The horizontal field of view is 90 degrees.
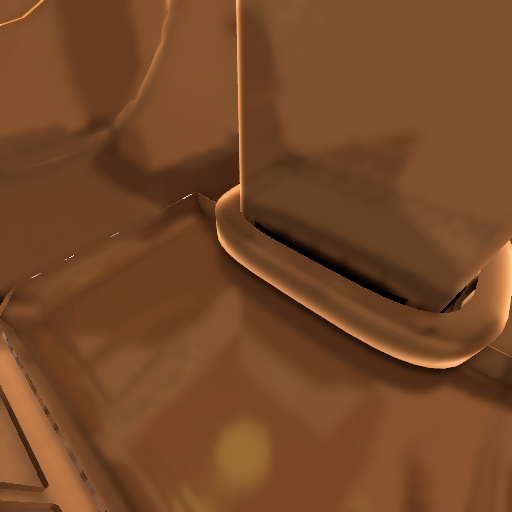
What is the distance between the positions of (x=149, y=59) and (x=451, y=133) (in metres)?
0.201

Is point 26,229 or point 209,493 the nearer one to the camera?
point 209,493

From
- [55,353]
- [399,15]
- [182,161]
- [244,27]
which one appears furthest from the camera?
[182,161]

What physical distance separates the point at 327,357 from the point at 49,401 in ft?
0.578

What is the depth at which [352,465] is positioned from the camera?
144 mm

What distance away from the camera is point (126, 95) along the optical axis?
7.28 inches

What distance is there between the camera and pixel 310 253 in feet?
0.719

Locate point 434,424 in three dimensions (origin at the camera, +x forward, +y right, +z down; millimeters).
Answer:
(159, 112, 105)

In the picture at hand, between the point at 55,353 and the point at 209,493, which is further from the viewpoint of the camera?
the point at 55,353

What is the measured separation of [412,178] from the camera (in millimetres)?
143

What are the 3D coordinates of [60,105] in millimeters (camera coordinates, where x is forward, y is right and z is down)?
(159, -122, -94)

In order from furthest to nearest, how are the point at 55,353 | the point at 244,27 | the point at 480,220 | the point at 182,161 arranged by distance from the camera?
1. the point at 182,161
2. the point at 55,353
3. the point at 244,27
4. the point at 480,220

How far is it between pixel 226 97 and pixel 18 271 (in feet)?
0.811

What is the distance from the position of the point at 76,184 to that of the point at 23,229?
48mm

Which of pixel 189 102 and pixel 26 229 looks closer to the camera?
pixel 26 229

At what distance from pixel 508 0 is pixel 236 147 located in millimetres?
259

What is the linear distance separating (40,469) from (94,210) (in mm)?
179

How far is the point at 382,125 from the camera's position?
0.138m

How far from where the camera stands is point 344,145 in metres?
0.157

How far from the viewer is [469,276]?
0.152 m

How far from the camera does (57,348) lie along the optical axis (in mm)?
184

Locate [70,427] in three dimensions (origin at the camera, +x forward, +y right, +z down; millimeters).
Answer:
(140, -102, 94)

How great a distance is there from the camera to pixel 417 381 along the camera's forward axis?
179mm
